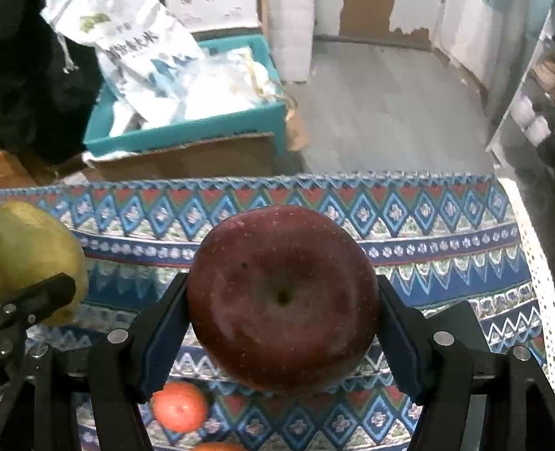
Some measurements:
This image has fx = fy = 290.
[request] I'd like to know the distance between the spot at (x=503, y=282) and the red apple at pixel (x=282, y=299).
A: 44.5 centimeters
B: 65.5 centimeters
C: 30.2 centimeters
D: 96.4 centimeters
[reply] C
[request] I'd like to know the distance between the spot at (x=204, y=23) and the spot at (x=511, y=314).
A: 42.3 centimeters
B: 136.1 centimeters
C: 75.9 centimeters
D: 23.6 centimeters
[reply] C
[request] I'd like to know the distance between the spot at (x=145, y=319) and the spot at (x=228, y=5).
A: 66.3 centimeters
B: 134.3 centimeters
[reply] A
